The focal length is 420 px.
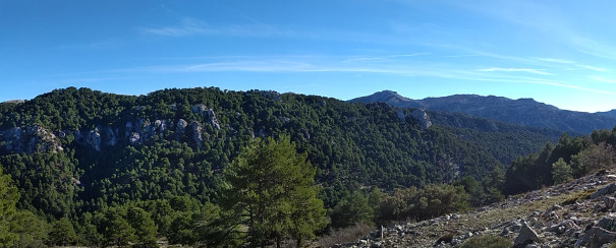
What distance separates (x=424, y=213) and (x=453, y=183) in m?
39.6

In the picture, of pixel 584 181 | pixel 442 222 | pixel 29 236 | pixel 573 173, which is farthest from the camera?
pixel 573 173

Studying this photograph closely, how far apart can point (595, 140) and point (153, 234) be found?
69.6 meters

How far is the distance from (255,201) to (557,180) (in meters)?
40.9

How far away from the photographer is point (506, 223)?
17.1 metres

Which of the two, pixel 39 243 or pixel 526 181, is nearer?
pixel 39 243

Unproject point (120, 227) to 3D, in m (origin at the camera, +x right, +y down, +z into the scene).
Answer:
(-19.87, 10.89, 40.84)

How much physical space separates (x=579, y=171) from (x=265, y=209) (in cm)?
4105

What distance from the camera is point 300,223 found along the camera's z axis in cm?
2596

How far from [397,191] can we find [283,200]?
107 ft

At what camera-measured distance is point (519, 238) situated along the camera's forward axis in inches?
472

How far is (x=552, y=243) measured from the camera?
11.2 metres

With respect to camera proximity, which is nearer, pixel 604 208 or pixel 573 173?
pixel 604 208

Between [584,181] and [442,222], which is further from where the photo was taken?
[584,181]

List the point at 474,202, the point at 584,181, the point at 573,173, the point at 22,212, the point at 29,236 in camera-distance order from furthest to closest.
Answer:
the point at 474,202, the point at 573,173, the point at 22,212, the point at 29,236, the point at 584,181

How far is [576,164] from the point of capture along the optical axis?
56133 millimetres

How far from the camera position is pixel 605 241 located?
9.43m

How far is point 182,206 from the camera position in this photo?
74428 mm

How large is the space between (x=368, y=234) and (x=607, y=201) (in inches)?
433

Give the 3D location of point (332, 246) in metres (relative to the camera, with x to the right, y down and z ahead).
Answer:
(1.00, 6.07, 20.88)

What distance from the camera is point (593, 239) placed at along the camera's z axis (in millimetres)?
9759

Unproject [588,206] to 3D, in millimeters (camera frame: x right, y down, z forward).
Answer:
(9230, 2835, 15804)

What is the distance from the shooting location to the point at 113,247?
204 feet
